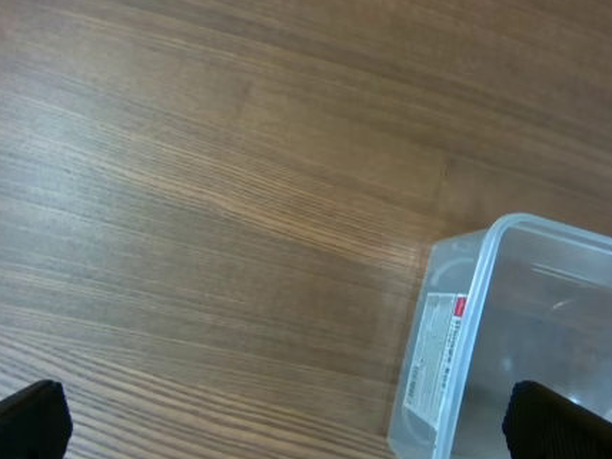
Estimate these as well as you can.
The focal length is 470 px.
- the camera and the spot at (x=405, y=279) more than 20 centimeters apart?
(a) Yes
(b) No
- (a)
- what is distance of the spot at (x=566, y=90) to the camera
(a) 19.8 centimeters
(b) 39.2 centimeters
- (b)
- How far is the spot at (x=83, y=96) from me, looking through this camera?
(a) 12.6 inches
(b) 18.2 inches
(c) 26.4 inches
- (a)
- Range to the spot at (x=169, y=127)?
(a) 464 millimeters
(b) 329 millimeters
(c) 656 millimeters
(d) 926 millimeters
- (b)
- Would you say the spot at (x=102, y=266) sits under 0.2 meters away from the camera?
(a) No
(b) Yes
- (a)
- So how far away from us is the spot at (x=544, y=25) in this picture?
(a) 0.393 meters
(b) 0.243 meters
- (a)
